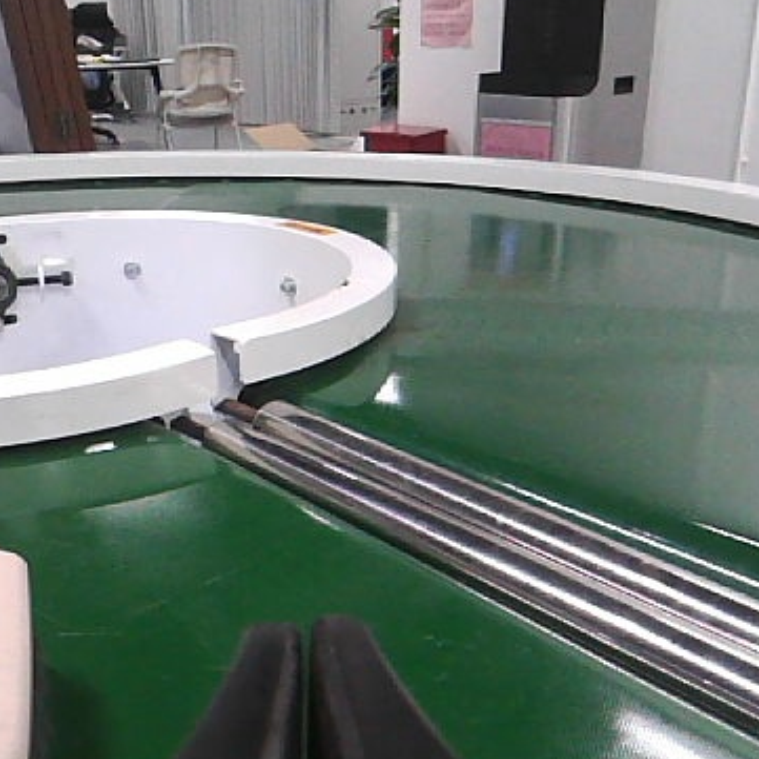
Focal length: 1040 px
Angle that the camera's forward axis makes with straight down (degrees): 71
